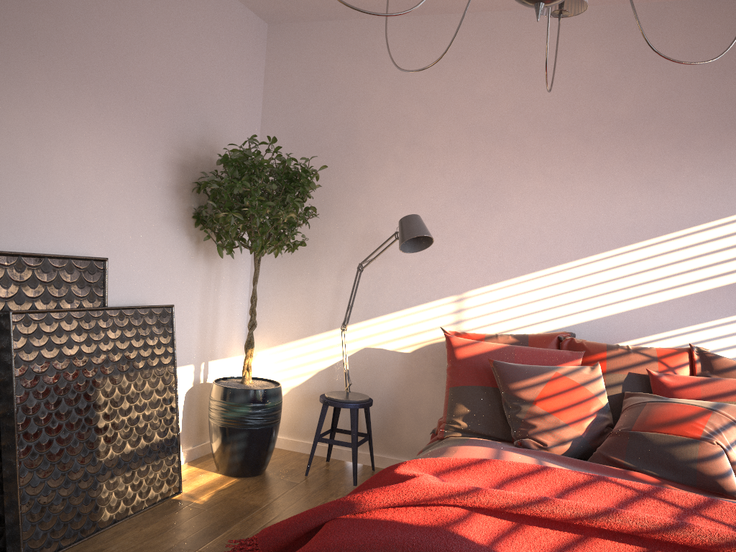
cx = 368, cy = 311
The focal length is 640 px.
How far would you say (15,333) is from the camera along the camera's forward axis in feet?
8.21

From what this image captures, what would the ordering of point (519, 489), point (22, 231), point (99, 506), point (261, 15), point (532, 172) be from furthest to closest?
1. point (261, 15)
2. point (532, 172)
3. point (99, 506)
4. point (22, 231)
5. point (519, 489)

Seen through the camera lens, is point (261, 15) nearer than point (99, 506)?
No

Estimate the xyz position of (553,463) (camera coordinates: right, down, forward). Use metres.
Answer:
(0.78, 0.64, 2.68)

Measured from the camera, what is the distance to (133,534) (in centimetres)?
290

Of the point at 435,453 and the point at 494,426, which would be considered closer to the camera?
the point at 435,453

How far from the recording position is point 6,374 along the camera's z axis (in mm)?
2488

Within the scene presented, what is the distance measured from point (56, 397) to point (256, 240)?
1407 mm

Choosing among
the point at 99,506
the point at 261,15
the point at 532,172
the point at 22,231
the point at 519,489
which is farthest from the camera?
the point at 261,15

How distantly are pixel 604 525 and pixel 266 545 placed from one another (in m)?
1.10

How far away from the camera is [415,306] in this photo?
13.4ft

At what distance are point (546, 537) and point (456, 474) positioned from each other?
475mm

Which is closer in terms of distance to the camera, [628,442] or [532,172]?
[628,442]

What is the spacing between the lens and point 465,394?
3.26m

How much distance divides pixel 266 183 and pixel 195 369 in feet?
4.06

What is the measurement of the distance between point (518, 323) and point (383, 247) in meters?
0.99

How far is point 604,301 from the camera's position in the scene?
12.2ft

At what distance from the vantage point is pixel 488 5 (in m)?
3.78

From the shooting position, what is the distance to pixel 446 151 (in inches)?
157

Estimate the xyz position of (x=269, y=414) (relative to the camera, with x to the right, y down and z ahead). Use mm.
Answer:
(-582, 609, 3749)

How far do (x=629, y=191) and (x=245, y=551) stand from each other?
9.30 ft

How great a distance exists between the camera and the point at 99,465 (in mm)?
2904

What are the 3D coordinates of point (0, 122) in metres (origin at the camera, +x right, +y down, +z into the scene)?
(-1.47, -0.75, 2.54)
